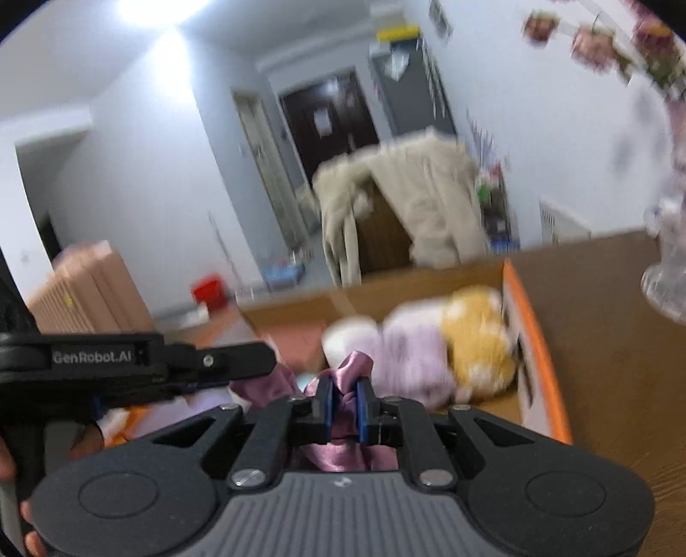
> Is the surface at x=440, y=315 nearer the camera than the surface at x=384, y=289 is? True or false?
true
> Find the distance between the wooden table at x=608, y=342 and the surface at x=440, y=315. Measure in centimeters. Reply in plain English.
About 17.9cm apart.
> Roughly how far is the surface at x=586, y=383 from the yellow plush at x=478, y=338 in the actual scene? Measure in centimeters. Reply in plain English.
11.0cm
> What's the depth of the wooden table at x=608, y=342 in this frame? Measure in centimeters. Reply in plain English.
The depth is 22.8cm.
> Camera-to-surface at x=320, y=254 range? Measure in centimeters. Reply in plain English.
The surface at x=320, y=254 sits about 341.4cm away.
